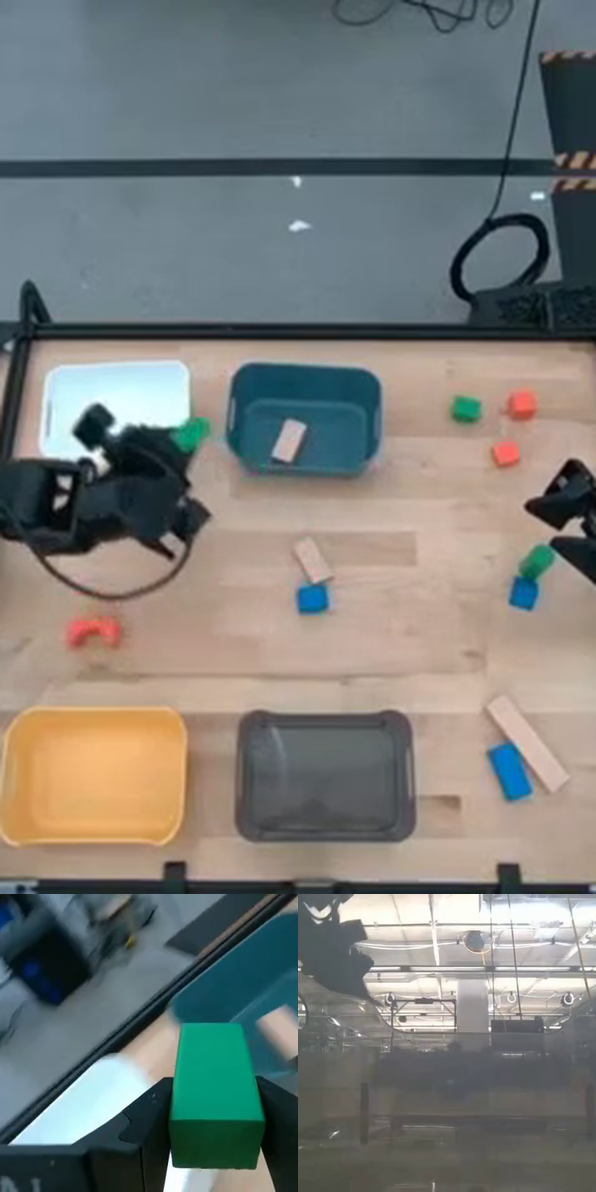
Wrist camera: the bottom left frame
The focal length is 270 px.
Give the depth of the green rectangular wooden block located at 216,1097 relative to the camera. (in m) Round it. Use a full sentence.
Seen from the camera, the green rectangular wooden block located at 216,1097 lies at a depth of 0.09 metres.

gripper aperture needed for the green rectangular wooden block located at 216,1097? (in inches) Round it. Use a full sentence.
A gripper closing on the green rectangular wooden block located at 216,1097 needs an opening of about 1 inch.

